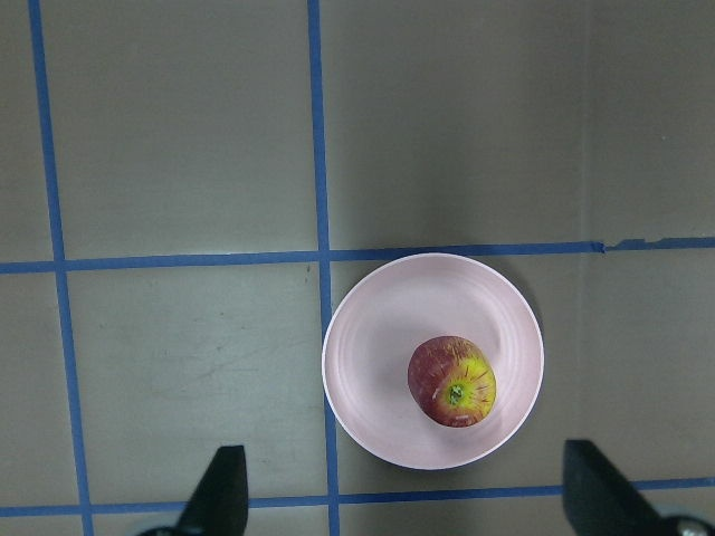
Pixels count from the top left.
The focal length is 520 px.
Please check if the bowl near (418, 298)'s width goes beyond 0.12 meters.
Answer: yes
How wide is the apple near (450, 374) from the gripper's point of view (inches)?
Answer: Probably around 2.9 inches.
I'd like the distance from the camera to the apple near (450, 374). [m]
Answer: 0.414 meters.
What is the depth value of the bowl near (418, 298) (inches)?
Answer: Looks like 18.6 inches.
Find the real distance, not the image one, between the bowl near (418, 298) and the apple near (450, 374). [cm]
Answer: Estimated: 8.4 centimeters.
